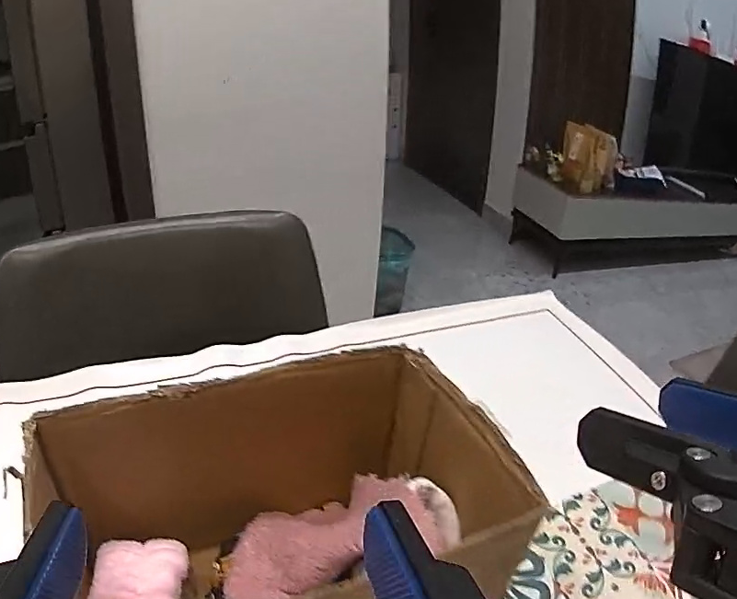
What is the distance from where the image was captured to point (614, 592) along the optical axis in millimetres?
365

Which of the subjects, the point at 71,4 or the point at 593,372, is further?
the point at 71,4

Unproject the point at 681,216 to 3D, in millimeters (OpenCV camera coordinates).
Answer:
(1645, -459, 2597)

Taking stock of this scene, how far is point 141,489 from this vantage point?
31.0 centimetres

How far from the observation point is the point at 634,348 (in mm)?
2045

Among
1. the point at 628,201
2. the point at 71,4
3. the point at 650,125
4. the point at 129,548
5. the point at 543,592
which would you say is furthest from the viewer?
the point at 650,125

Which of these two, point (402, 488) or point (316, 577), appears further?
point (402, 488)

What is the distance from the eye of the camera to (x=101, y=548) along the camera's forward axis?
26.7cm

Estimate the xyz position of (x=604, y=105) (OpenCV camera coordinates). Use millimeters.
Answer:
(1229, -974, 2563)

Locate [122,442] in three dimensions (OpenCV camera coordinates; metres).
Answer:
(-0.137, 0.080, 0.289)

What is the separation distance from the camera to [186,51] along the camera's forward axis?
3.672 ft

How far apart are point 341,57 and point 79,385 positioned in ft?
3.415

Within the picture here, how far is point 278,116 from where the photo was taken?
1278 millimetres

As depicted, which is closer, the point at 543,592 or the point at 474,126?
the point at 543,592

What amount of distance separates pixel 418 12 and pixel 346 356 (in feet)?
11.127

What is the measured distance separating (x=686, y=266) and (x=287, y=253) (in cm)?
291.5

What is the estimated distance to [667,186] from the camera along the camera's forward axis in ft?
8.695

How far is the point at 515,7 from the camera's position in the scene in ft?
7.756

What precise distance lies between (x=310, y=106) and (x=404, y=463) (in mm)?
1094

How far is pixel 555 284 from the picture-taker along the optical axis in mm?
2407

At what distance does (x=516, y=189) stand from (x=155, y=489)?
2514mm

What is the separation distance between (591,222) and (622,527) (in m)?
2.153

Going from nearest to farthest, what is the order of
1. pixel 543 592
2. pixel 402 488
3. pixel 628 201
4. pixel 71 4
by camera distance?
pixel 402 488
pixel 543 592
pixel 71 4
pixel 628 201
